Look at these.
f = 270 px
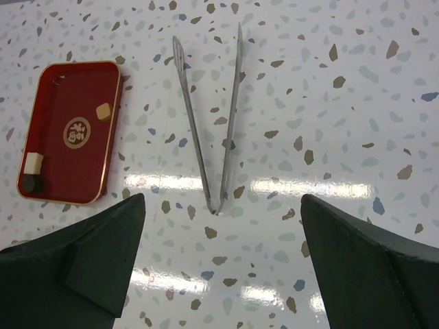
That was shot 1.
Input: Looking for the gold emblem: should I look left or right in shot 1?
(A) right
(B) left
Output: (B)
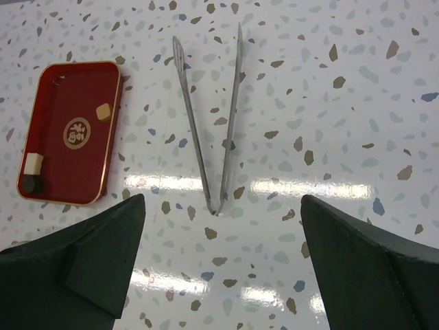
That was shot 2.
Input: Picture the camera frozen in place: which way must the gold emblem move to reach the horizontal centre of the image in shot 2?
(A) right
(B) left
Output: (A)
